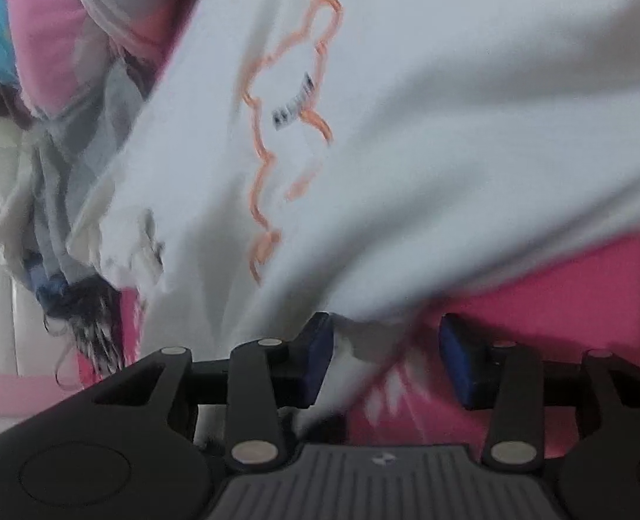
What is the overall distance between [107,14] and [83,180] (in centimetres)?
26.0

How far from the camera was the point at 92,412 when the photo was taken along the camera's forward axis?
6.7 centimetres

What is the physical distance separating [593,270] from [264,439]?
0.106 metres

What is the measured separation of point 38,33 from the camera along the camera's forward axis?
380 millimetres

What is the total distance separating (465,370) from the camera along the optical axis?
0.311 feet

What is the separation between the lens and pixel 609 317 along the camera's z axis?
110mm

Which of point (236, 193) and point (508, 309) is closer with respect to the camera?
point (508, 309)

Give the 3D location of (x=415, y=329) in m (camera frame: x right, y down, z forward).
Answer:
(0.035, 0.026, 0.159)

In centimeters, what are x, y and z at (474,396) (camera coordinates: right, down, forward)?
(3.4, 3.1, 9.0)

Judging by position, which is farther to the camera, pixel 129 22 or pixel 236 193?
pixel 129 22

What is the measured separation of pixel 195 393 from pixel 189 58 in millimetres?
370

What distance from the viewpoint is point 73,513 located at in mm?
45

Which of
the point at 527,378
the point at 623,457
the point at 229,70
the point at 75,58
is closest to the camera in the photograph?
the point at 623,457

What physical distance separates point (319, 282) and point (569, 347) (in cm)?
9.5

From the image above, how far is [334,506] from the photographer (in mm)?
50

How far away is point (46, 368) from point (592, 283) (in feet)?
4.178

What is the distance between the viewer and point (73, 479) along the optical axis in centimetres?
5.1

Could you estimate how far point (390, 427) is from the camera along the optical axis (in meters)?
0.179

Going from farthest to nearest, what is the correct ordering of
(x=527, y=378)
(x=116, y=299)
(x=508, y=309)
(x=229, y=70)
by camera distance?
(x=116, y=299) > (x=229, y=70) > (x=508, y=309) > (x=527, y=378)

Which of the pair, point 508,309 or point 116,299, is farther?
point 116,299

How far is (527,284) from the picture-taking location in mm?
132

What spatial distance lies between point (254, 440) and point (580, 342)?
104mm

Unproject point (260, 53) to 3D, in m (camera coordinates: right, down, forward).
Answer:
(-0.043, -0.135, 0.267)
